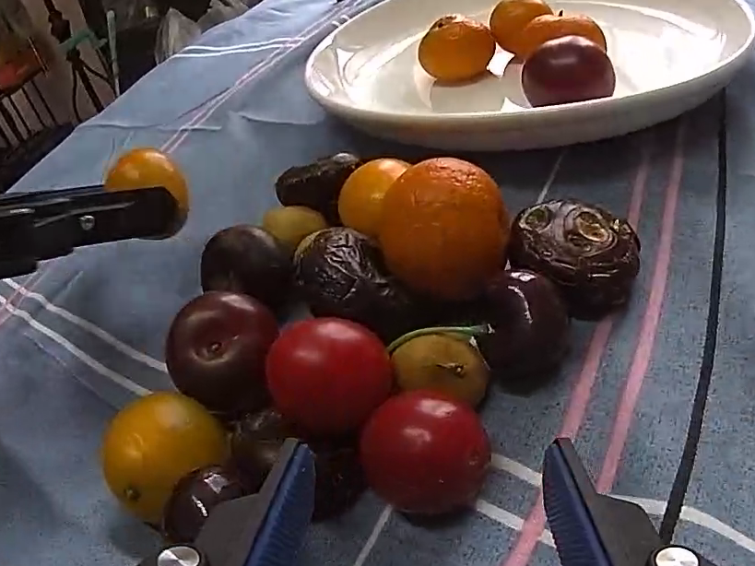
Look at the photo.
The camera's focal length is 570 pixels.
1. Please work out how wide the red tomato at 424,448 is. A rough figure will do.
~3cm
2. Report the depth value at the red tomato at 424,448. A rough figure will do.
~13cm
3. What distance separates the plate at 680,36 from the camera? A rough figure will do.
~28cm
